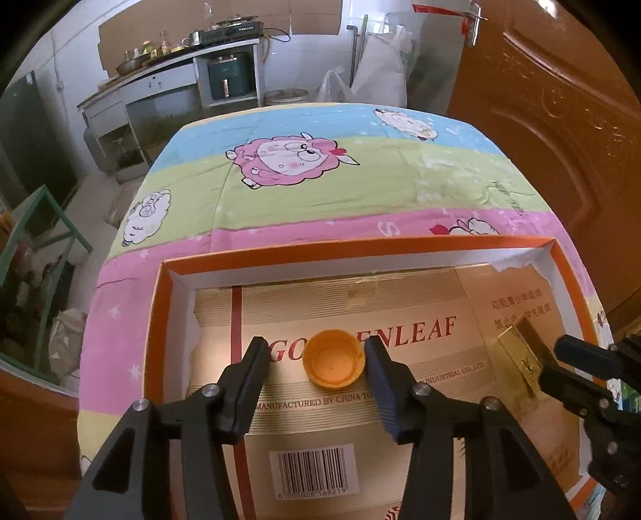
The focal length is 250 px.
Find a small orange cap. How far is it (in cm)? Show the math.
Location: (332, 354)
Edge pixels: (333, 329), (333, 389)
Apparent size = 389 - 329 = 60 px
Actual size ≈ 3.0 cm
Depth = focal length · actual size / apparent size = 250 · 3.0 / 60 = 12.5 cm
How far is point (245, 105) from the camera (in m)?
1.135
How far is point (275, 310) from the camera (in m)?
0.138
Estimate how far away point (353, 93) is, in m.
1.041
